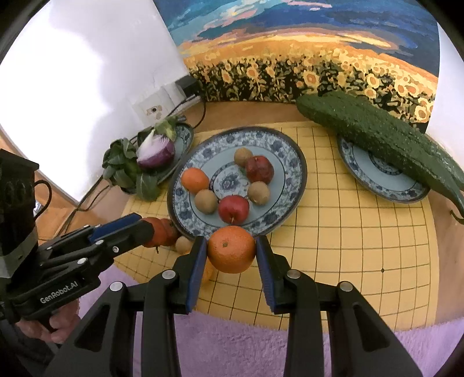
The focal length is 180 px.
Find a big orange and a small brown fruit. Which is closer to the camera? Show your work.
Big orange: pixel (231, 245), depth ≈ 11.3 cm
Small brown fruit: pixel (258, 190), depth ≈ 17.9 cm
Comparison: 11.3 < 17.9
Closer to the camera: big orange
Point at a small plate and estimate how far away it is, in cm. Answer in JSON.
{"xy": [213, 156], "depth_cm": 26.0}
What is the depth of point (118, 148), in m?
0.240
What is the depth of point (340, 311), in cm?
5.2
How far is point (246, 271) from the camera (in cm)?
16.3
